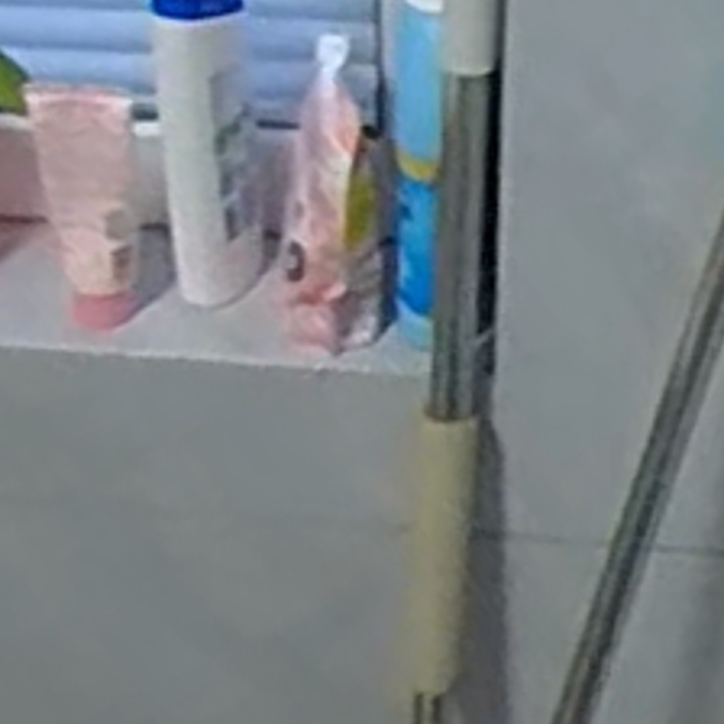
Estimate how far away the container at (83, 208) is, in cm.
111.4
